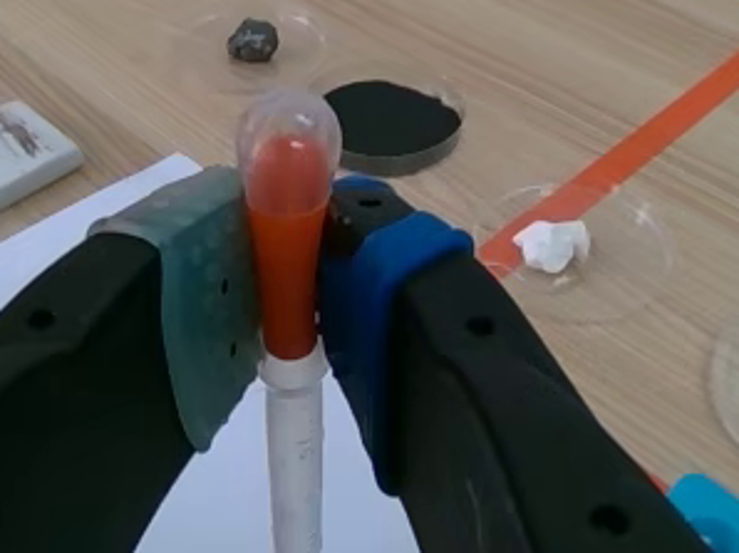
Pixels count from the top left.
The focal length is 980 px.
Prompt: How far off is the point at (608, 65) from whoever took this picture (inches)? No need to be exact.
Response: 22

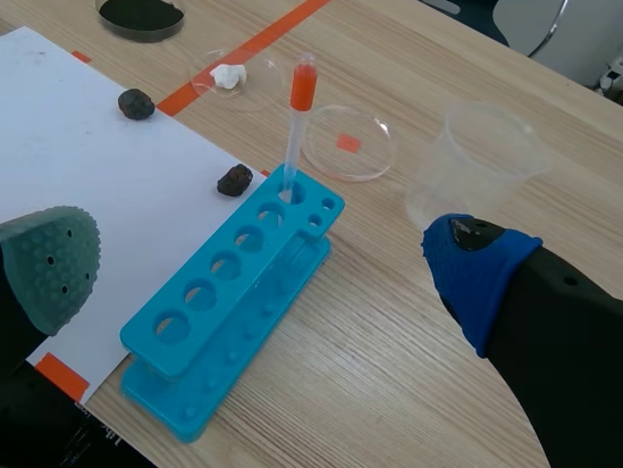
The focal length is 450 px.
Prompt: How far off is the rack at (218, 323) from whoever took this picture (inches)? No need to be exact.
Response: 9

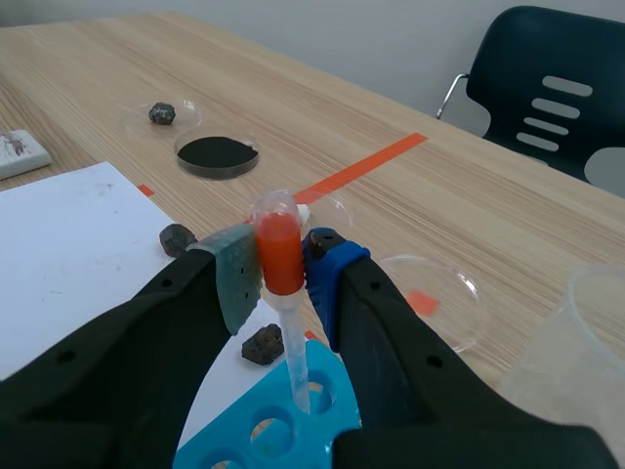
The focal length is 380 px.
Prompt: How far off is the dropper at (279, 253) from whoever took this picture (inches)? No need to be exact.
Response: 4

